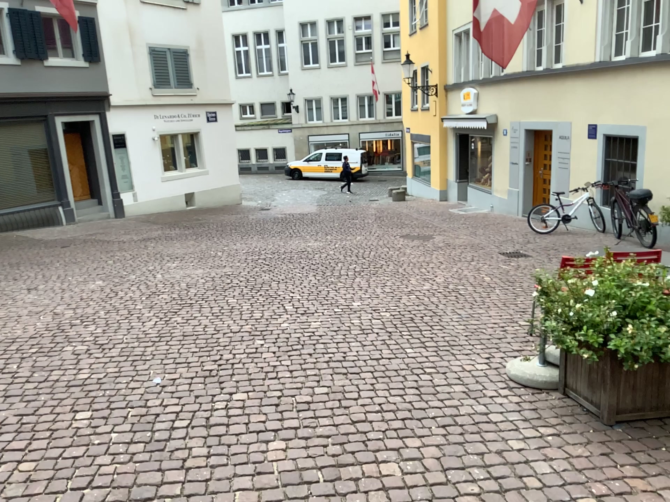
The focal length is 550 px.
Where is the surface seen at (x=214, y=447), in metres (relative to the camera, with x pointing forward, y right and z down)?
(3.03, -0.63, 1.07)

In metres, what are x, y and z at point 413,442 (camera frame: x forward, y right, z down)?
(3.05, 0.46, 1.05)

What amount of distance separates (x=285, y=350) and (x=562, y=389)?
2.19 m

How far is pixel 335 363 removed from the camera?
4375 mm

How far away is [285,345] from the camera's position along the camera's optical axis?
485cm

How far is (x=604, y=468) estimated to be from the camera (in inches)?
109

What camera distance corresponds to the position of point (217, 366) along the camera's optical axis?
14.2 ft

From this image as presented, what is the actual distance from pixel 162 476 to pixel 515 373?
239cm

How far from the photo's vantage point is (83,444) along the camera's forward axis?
3.08 m

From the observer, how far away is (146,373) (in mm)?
4172

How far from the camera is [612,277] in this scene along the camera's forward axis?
313 centimetres

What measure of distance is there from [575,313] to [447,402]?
38.6 inches

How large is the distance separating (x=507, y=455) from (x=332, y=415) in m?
1.05

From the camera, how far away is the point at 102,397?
3.72 meters

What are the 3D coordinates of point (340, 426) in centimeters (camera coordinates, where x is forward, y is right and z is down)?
(327, 6, 103)

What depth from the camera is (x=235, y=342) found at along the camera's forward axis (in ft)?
16.2
